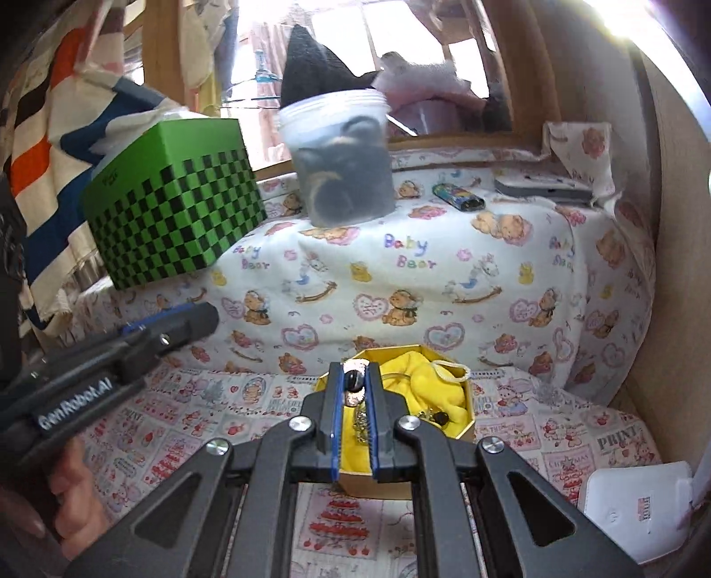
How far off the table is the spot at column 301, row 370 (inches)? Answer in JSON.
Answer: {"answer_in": 0.0}
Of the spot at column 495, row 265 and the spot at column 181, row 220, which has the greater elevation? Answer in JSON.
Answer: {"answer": "spot at column 181, row 220"}
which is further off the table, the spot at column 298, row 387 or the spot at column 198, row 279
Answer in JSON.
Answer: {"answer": "spot at column 198, row 279"}
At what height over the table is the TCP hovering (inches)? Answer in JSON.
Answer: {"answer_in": 3.9}
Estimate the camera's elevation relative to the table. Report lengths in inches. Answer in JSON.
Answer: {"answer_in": 7.5}
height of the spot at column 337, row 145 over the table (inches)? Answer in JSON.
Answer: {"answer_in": 8.1}
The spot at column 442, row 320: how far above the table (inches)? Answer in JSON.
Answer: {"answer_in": 2.3}
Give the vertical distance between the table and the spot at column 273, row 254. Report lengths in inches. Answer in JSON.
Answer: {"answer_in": 5.2}
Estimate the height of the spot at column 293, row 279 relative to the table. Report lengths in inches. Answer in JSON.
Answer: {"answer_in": 4.3}
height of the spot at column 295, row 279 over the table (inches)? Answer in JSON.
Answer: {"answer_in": 4.3}
